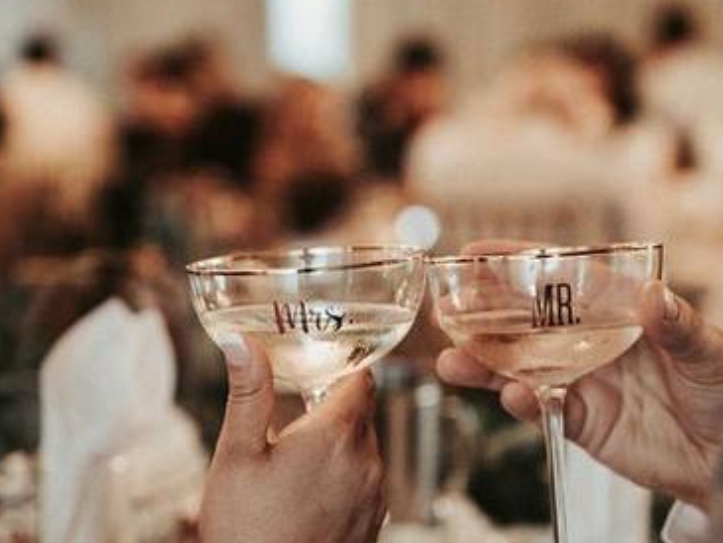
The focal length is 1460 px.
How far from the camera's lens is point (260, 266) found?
4.00ft

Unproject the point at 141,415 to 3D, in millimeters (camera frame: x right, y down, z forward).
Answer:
(-288, 188, 1895)

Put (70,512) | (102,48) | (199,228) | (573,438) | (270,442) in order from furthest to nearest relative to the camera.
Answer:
(102,48), (199,228), (70,512), (573,438), (270,442)

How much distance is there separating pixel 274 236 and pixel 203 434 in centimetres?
286

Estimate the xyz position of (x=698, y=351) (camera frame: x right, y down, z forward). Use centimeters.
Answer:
(31, 8, 137)

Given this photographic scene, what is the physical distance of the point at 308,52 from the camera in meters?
10.1

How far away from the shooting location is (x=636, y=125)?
7249 millimetres

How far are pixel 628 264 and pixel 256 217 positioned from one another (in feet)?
14.4

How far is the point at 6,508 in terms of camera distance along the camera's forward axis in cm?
200

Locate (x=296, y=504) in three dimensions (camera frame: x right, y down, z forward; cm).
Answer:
(-5, 19, 118)

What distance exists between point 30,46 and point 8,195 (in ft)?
9.26

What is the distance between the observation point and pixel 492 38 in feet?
38.5

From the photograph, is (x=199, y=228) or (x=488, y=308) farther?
(x=199, y=228)

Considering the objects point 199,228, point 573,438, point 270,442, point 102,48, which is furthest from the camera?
point 102,48

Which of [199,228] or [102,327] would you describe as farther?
[199,228]

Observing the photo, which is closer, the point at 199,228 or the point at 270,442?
the point at 270,442

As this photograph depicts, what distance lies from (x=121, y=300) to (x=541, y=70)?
488 cm

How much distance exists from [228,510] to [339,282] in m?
0.21

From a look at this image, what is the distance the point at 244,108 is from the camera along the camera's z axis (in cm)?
593

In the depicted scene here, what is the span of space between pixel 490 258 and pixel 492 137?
4.17 meters

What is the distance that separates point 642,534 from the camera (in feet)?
6.14

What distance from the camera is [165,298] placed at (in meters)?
2.33

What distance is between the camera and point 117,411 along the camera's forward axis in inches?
73.4
